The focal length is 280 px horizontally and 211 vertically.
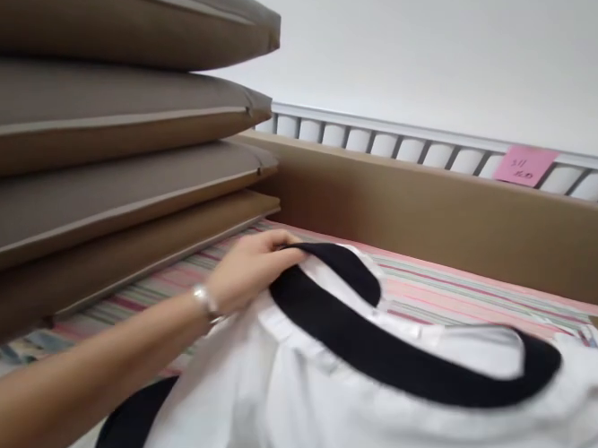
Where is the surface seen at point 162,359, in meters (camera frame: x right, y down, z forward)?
(-0.102, 0.137, 0.220)

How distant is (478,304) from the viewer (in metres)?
0.630

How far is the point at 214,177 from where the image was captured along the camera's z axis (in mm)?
754

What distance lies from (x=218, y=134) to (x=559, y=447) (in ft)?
2.719

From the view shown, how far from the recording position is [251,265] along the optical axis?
0.786 feet

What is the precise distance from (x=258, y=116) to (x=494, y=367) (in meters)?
0.793

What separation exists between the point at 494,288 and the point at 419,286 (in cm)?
26.1

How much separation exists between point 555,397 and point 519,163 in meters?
0.928

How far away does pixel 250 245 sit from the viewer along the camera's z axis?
0.260m

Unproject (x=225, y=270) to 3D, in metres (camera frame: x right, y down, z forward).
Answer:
(-0.059, 0.053, 0.242)

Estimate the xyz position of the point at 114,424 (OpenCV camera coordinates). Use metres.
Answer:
(-0.251, 0.367, 0.398)

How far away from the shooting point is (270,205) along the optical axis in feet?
3.148

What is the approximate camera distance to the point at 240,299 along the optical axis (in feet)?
0.785

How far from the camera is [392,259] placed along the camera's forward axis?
34.10 inches

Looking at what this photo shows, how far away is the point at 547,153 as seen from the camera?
2.510 ft

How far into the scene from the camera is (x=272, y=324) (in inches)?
9.23
